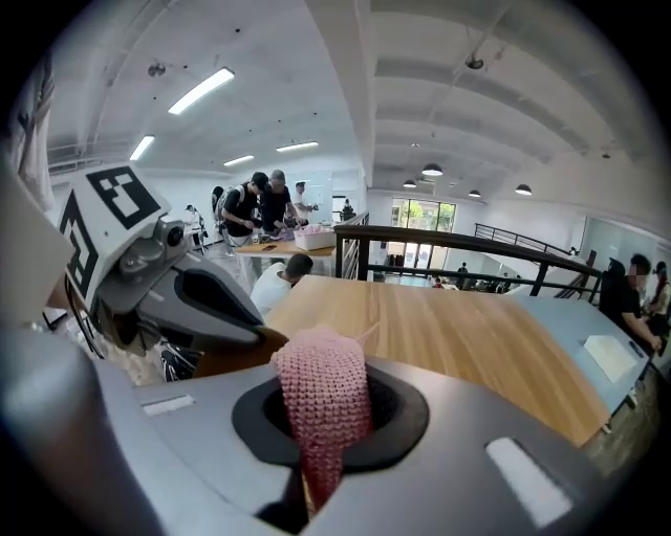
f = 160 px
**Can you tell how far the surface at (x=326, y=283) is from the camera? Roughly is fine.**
Approximately 0.81m.

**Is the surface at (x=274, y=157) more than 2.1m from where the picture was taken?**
Yes.

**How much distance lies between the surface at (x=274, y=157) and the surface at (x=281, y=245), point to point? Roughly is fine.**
Approximately 5.03m.

